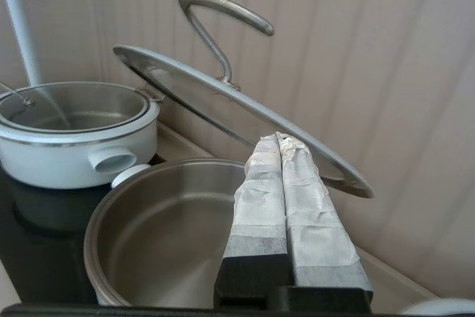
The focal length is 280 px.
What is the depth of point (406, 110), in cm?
39.1
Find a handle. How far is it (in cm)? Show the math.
Pixel: (111, 160)
Endpoints: (111, 147), (113, 173)
Size in pixels = √((113 - 111)² + (173 - 147)²) = 26 px
Real size ≈ 4.9 cm
Depth = focal length · real size / size in pixels = 280 · 4.9 / 26 = 52.8 cm
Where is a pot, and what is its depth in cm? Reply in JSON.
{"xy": [59, 146], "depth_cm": 50.2}
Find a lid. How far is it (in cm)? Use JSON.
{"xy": [63, 108], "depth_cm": 71.2}
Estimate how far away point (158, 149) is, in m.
0.741
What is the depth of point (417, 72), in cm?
36.7
